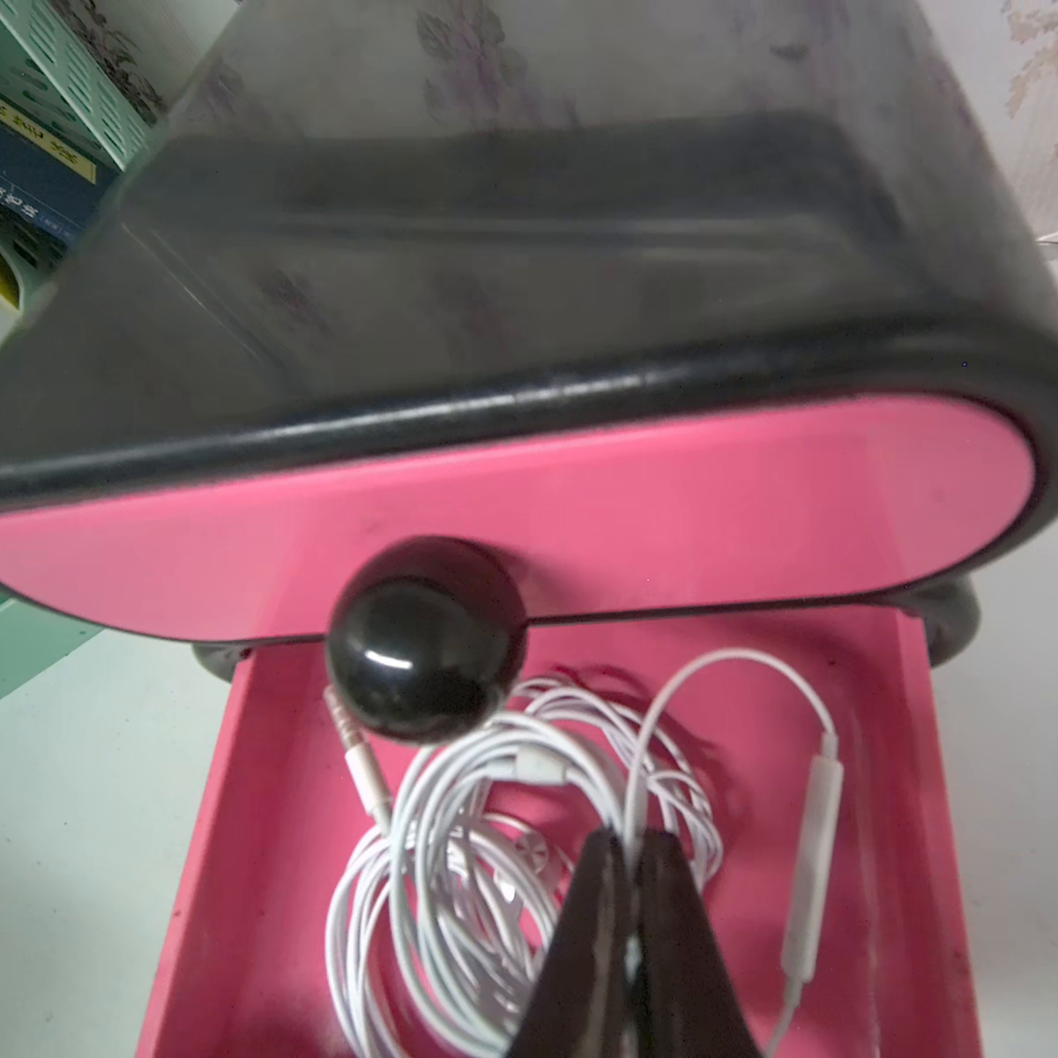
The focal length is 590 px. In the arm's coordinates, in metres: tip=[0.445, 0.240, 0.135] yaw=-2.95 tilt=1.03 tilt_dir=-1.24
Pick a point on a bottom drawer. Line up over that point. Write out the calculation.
Bottom drawer: pixel (240, 1001)
Where the gripper would land: (622, 863)
Error right in the image ≈ -0.107 m
Error up in the image ≈ -0.025 m
Image right, in the arm's axes = (cos(yaw), sin(yaw)) = (cos(-2.95), sin(-2.95)) = (-0.982, -0.190)
Image up, in the arm's axes = (-sin(yaw), cos(yaw)) = (0.190, -0.982)
Move = error right · image right + error up · image up = -0.107 · (-0.982, -0.190) + (-0.025) · (0.190, -0.982) = (0.100, 0.045) m
Target = tip + move = (0.445, 0.240) + (0.100, 0.045) = (0.545, 0.285) m
Length of the move = √(0.100² + 0.045²) = 0.110 m
Lined up already (within 0.02 m)? 0.110 ≥ 0.02, so no
